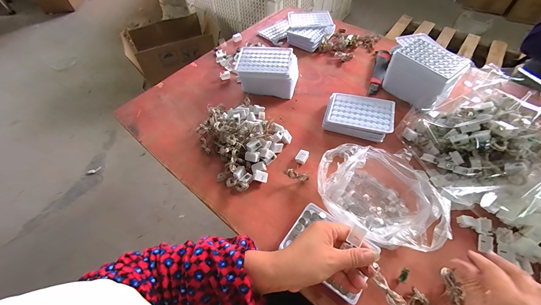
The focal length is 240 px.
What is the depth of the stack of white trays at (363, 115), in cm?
52.9
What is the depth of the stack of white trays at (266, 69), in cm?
60.2
